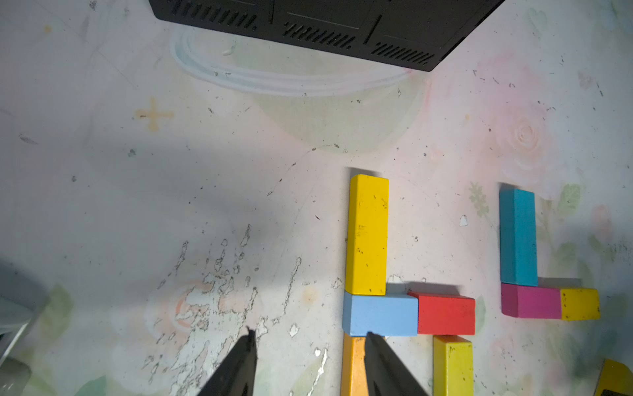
> Distance of pixel (x=132, y=44) from camera < 10 cm?
Options: Yes | No
No
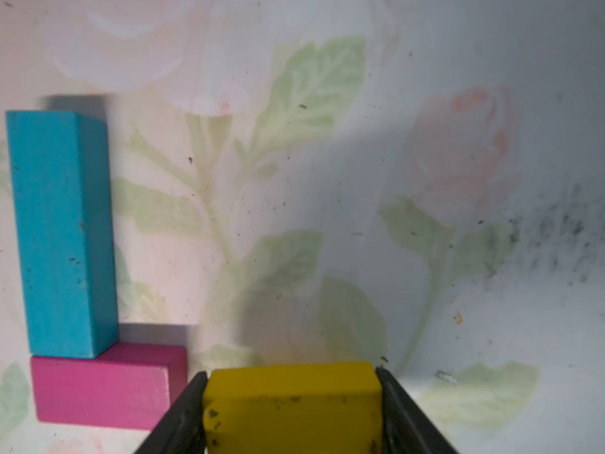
> Distance of pixel (x=429, y=309) from camera < 25 cm?
Options: Yes | No
Yes
